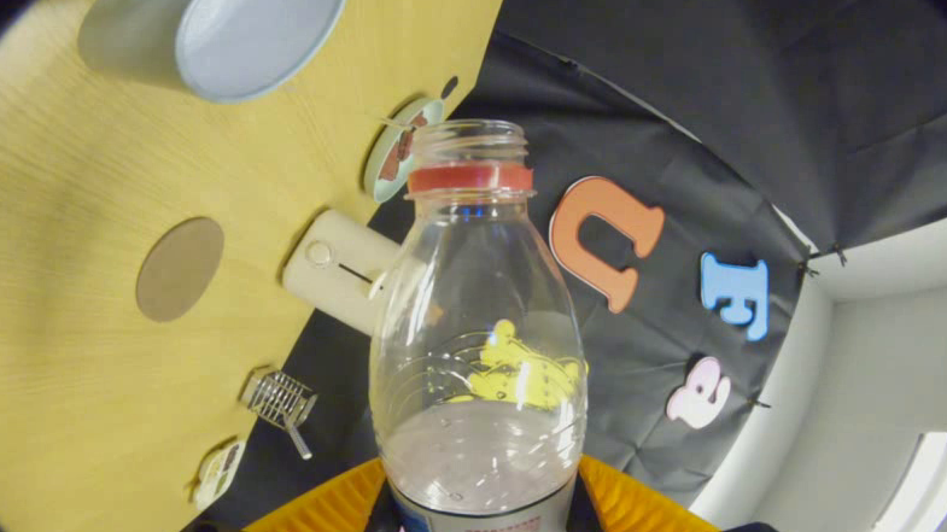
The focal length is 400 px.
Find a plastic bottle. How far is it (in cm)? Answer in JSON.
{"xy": [478, 370], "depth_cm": 9.5}
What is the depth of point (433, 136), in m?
0.095
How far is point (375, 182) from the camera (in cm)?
56.7
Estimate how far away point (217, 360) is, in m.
0.402
